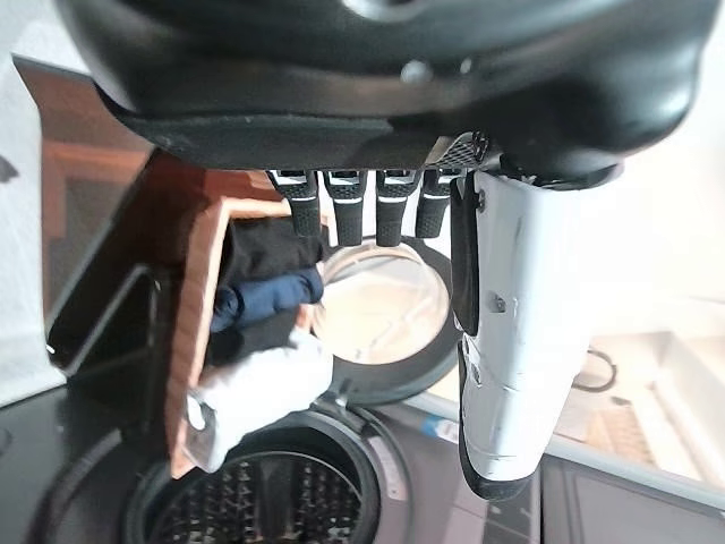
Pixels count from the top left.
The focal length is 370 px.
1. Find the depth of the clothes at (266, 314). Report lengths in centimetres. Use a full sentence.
Seen from the camera, the clothes at (266, 314) lies at a depth of 50.3 centimetres.
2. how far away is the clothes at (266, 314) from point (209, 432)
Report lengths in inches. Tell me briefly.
Straight-line distance, point (209, 432) to the clothes at (266, 314): 6.1 inches.
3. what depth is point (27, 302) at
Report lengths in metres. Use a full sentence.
Relative to the camera, point (27, 302) sits at a depth of 0.505 metres.
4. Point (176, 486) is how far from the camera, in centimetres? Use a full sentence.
In camera coordinates, point (176, 486) has a depth of 48.4 centimetres.
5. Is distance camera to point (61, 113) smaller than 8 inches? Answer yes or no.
no
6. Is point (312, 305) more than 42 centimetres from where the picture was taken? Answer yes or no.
yes
